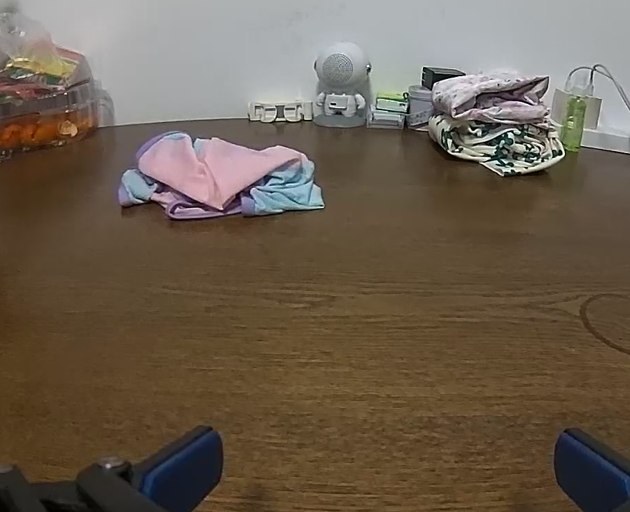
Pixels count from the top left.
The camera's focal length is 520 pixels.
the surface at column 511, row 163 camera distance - 0.617 meters.
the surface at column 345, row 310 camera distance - 0.323 meters.
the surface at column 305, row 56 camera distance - 0.821 meters.
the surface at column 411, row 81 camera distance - 0.819 meters.
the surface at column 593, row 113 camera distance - 0.755 meters.
